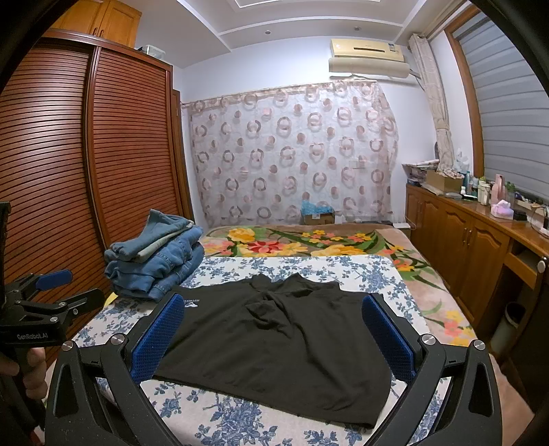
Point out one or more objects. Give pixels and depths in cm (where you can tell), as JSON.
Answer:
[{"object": "pants", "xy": [275, 336], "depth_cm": 26.1}, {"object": "wooden cabinet", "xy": [463, 247]}]

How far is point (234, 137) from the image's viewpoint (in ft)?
6.87

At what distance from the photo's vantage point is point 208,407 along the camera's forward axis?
0.17 m

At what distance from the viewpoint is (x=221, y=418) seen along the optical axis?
0.500 ft

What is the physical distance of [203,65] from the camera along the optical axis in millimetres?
1896

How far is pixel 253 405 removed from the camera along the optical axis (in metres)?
0.17

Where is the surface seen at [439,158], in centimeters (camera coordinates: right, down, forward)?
(155.0, -72.4, 145.6)

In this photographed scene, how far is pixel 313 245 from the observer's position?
1.19 metres

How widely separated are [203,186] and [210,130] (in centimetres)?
64.6

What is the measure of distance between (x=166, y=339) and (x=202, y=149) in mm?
2446

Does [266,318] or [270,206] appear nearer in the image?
[266,318]

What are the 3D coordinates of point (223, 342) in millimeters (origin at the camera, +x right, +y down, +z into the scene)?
(-63, 138, 255)

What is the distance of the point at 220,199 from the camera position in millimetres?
2341

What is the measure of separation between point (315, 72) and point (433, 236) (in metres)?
1.91

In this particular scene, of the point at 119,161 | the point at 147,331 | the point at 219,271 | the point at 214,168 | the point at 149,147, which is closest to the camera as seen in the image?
the point at 147,331

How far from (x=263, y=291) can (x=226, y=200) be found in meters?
2.09

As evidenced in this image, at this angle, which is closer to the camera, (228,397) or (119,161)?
(228,397)

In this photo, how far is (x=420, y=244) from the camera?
165.6 cm
